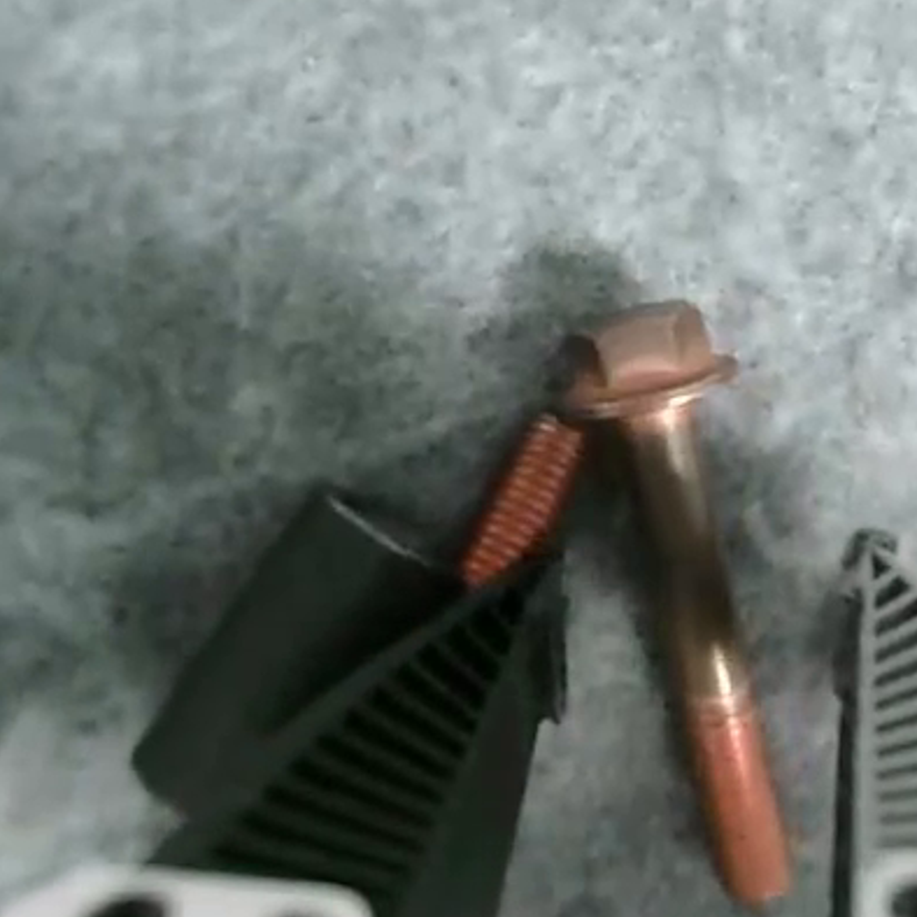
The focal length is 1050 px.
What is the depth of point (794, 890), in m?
0.134
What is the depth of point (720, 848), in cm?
12.7
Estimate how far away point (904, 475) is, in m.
0.135
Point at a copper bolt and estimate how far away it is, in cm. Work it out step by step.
Location: (529, 499)
Opposite edges: (486, 583), (565, 425)
Size in pixels = √((565 − 486)² + (583 − 425)²) = 177 px
True size ≈ 2.0 cm
Distance from the camera = focal length × true size / size in pixels = 1050 × 2.0 / 177 = 11.9 cm
